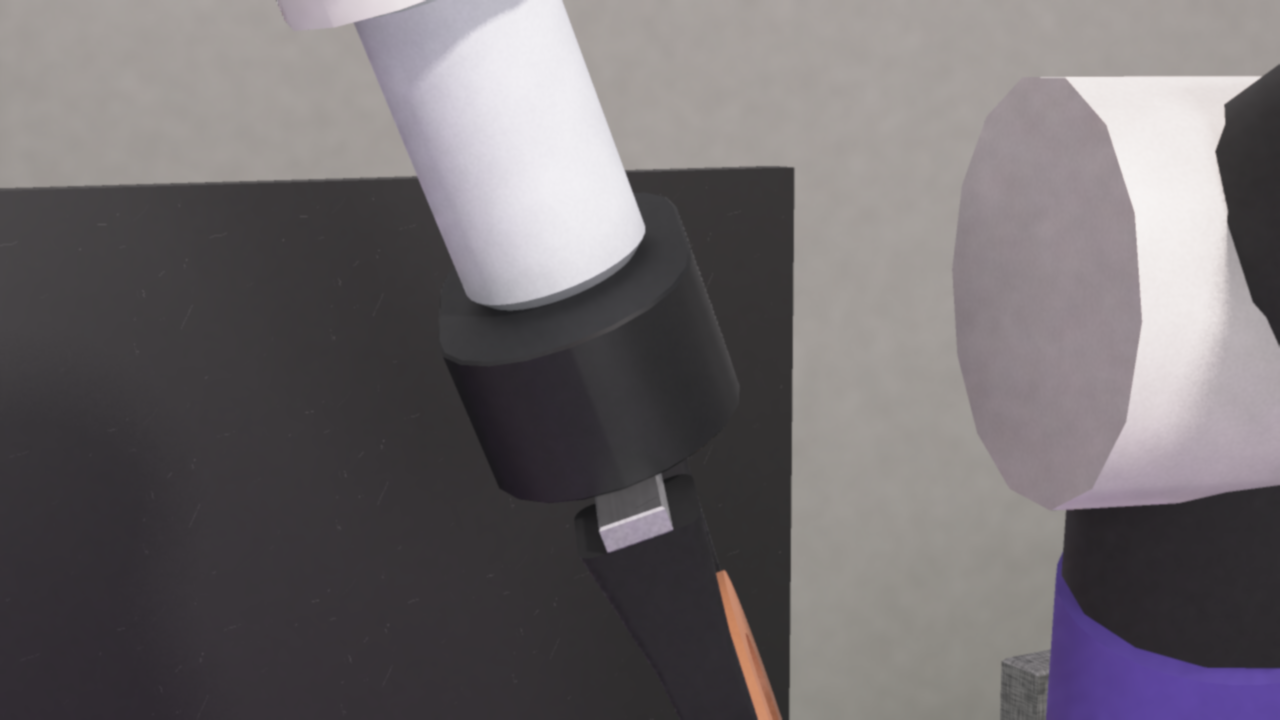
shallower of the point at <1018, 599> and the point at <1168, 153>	the point at <1168, 153>
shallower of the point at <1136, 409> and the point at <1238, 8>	the point at <1136, 409>
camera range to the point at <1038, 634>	3.59 meters
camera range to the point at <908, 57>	3.32 meters
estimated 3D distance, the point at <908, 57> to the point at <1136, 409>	3.08 meters
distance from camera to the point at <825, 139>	3.28 meters
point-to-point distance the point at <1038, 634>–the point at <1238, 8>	1.28 meters
